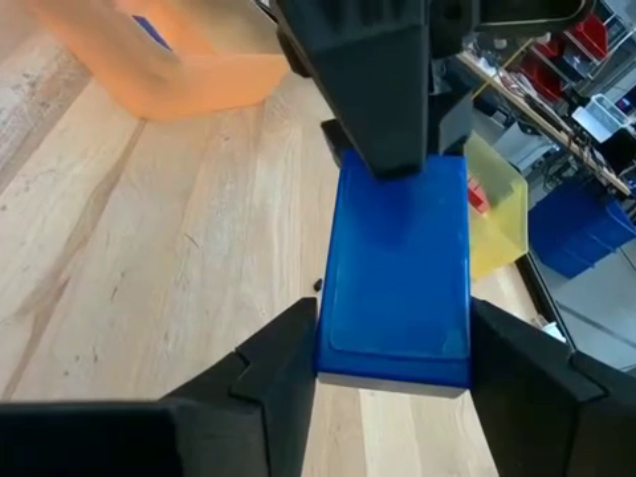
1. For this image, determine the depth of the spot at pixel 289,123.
47 cm
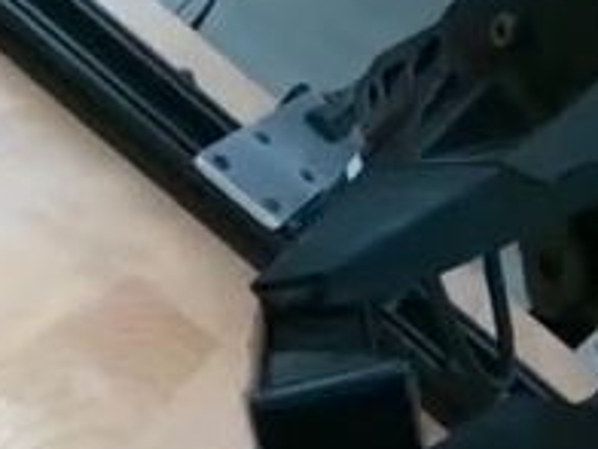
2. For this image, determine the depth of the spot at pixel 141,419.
34 cm
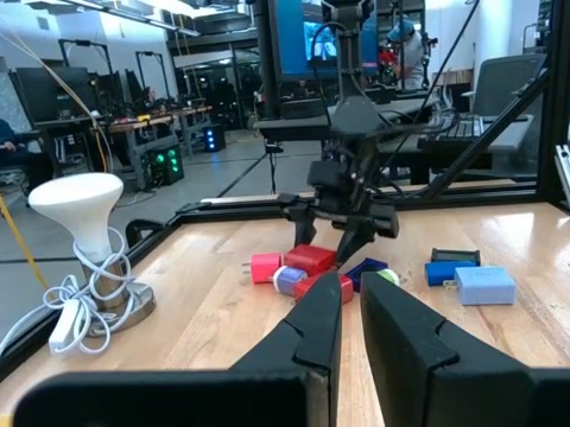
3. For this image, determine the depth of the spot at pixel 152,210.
376 cm
